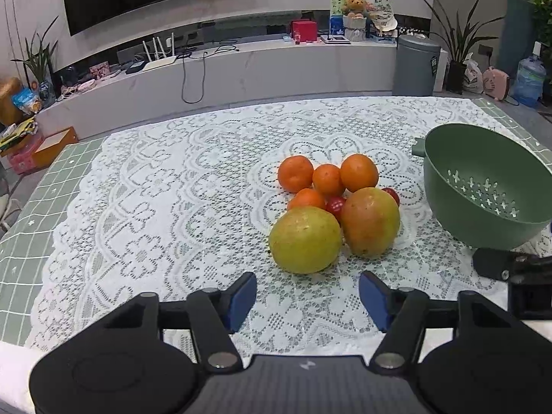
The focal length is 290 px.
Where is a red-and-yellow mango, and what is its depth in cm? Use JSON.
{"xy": [369, 220], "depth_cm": 26.7}
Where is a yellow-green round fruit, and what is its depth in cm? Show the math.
Pixel: (305, 240)
Edges: (268, 244), (342, 235)
Size in the image = √((342 − 268)² + (244 − 235)²) = 75 px
True size ≈ 6.7 cm
Distance from the camera = focal length × true size ÷ size in the image = 290 × 6.7 ÷ 75 = 25.9 cm
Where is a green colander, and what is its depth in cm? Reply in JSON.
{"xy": [492, 167], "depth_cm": 35.6}
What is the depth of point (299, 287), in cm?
27.2
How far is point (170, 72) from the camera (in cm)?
130.1
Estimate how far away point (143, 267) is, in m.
0.283
